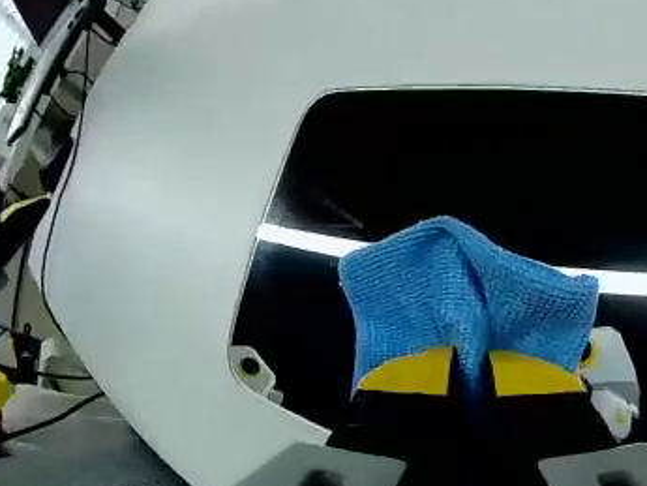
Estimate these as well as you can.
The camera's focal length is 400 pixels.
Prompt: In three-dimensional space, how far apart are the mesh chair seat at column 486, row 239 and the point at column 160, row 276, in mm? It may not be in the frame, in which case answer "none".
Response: none

Prompt: Give the pixel coordinates of a blue cleaning cloth. It may not be in the frame, in which case answer "none".
Response: column 462, row 291

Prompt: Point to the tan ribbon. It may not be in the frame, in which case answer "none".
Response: none

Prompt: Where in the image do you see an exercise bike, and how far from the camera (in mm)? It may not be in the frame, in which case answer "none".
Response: none

